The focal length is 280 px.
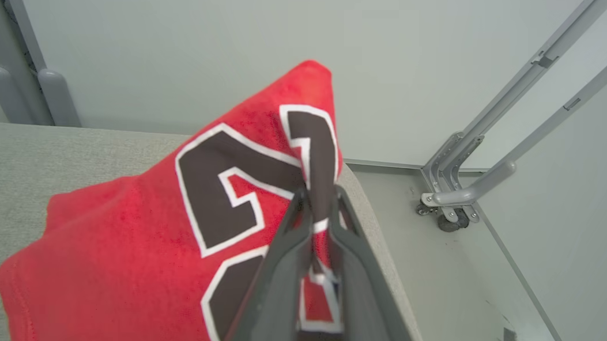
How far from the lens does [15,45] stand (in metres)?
0.47

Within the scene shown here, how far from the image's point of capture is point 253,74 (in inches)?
23.22

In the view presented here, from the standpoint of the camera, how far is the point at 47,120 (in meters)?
0.58

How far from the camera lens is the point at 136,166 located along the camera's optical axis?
29.3cm

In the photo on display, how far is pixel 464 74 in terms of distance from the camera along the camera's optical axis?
2.075 feet

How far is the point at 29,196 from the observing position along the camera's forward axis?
0.24 m

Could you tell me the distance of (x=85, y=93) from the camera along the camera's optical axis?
561 mm

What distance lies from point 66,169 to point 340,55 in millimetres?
496

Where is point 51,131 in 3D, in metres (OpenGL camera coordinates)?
(-0.259, 0.041, -0.301)

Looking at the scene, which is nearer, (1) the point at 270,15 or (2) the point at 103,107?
(1) the point at 270,15

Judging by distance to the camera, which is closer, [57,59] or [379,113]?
[57,59]

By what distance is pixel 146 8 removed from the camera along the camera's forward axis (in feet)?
1.53

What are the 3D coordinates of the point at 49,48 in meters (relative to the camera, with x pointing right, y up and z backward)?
(-0.424, 0.204, -0.488)

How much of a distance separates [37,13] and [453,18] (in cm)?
71.9

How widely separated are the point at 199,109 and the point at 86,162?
37.4 centimetres

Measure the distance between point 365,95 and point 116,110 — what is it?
0.54m

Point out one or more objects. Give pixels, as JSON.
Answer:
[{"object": "garment", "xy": [129, 261]}]

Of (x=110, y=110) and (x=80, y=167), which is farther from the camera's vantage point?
(x=110, y=110)
